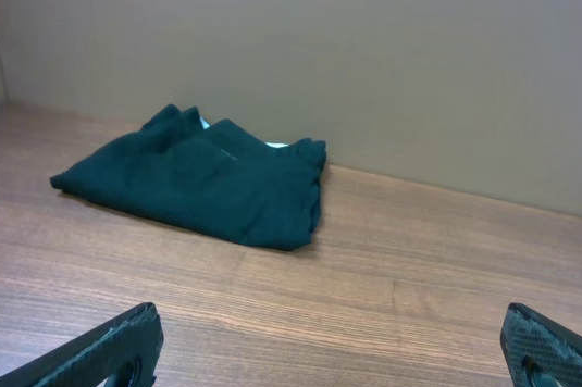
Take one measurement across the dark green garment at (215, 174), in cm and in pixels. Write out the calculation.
Actual span ≈ 27.4 cm
Edges: (104, 145), (319, 202)
Span in pixels = √((319 - 104)² + (202 - 145)²) = 222 px
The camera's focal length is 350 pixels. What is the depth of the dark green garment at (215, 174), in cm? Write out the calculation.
Distance = focal length · actual span / span in pixels = 350 · 27.4 / 222 = 43.2 cm
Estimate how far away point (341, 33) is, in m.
0.525
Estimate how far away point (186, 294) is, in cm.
31.7
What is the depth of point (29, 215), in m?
0.360
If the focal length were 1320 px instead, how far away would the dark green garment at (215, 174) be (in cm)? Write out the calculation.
Distance = focal length · actual span / span in pixels = 1320 · 27.4 / 222 = 162.9 cm
